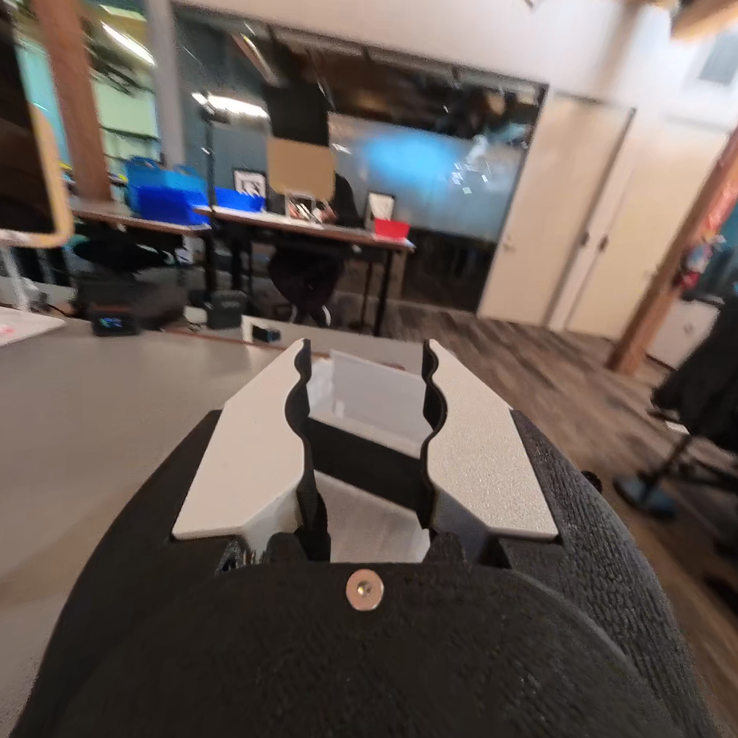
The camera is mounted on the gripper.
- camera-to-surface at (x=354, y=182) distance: 11.9 ft
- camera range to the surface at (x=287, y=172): 5.4 ft
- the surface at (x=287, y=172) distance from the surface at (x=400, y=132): 8.1 ft
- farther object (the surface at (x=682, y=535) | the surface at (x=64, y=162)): the surface at (x=64, y=162)
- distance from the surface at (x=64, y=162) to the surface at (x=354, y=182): 10.3 ft
